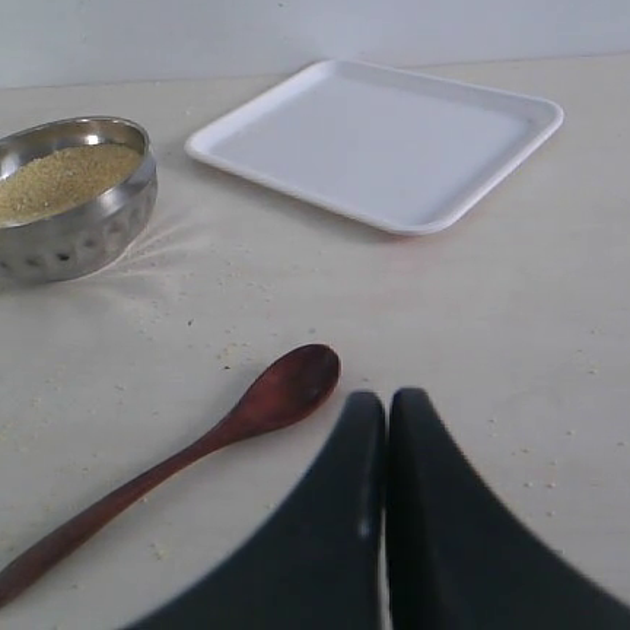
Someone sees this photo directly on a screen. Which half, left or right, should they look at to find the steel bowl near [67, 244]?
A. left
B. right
A
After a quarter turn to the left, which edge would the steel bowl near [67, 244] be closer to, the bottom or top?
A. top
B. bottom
B
